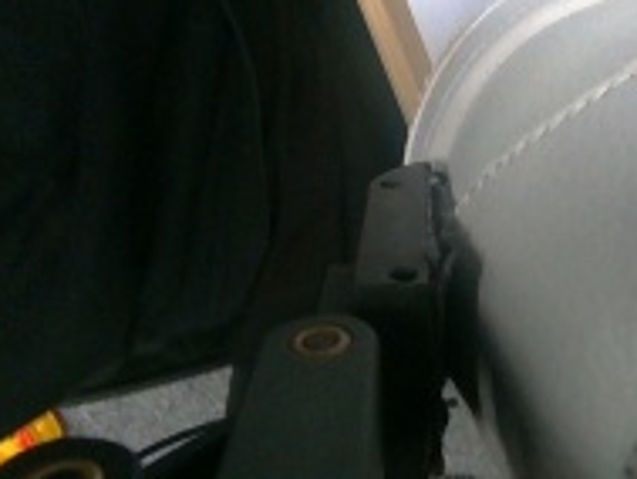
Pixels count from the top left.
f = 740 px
(1) what's the real distance the surface at (x=32, y=325) to the surface at (x=8, y=234)
[1] 24 millimeters
[2] 53 millimeters
[3] 16 millimeters
[4] 36 millimeters
Solution: 4
(2) depth of the surface at (x=244, y=62)
[1] 2246 millimeters
[2] 1066 millimeters
[3] 240 millimeters
[4] 506 millimeters
Solution: 3
(3) Say how far the surface at (x=65, y=180) is from the surface at (x=294, y=386).
[1] 45 millimeters
[2] 90 millimeters
[3] 179 millimeters
Solution: 3
(4) distance from the surface at (x=305, y=126) to the surface at (x=244, y=62)?
[1] 31 millimeters
[2] 20 millimeters
[3] 48 millimeters
[4] 13 millimeters
Solution: 1
(5) Give me the range from the camera to the surface at (x=32, y=325).
[1] 970 millimeters
[2] 252 millimeters
[3] 494 millimeters
Solution: 2
(6) How far off is the surface at (x=294, y=386) from whoever took this picture?
[1] 68 millimeters
[2] 42 millimeters
Solution: 1
